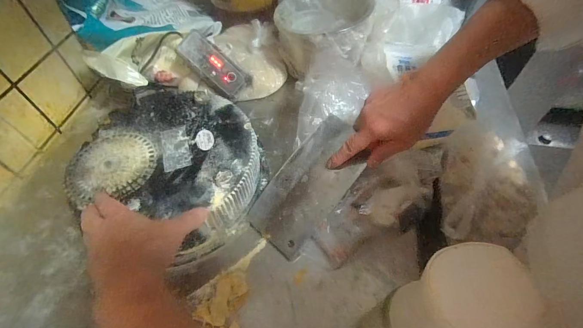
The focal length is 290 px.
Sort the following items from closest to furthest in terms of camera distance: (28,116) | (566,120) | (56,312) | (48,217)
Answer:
(56,312) < (48,217) < (28,116) < (566,120)

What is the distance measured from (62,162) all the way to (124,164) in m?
0.178

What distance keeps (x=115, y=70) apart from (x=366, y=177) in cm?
41.2

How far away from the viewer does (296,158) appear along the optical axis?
1.370ft

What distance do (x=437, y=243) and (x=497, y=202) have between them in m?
0.102

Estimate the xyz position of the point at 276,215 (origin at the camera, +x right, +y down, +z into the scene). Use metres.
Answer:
(-0.020, 0.069, 0.396)

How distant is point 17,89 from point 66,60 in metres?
0.100

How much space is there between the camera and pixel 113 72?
0.458 metres

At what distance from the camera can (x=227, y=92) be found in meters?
0.539

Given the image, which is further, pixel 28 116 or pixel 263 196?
pixel 28 116

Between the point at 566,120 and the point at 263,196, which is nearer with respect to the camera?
the point at 263,196

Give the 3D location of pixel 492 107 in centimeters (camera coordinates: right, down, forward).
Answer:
(64.6, -18.1, 94.8)

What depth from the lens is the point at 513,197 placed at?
0.400 metres

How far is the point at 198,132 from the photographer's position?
0.426 meters

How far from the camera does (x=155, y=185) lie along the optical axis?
374 mm

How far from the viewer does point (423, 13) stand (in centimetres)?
58.1

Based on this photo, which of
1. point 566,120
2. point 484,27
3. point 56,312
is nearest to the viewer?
point 484,27

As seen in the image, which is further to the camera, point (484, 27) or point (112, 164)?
point (112, 164)

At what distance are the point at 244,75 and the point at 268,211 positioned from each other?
273mm

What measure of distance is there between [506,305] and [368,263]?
0.753ft

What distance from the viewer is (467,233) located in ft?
1.199

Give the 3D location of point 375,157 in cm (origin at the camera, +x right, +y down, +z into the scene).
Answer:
(10.5, -0.8, 36.4)

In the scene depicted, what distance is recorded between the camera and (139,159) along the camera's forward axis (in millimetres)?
397
